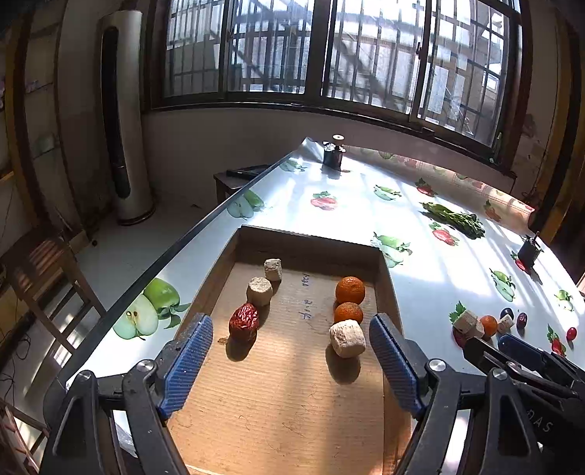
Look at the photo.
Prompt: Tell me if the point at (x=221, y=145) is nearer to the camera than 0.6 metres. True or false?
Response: False.

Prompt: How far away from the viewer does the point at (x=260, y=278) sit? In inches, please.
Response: The depth is 10.1 inches.

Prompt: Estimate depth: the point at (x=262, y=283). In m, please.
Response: 0.251 metres from the camera.

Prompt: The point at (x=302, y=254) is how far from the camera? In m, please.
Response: About 0.332 metres from the camera.

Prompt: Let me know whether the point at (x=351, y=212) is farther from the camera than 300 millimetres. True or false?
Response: True.

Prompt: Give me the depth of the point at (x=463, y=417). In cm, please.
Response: Its depth is about 15.0 centimetres.

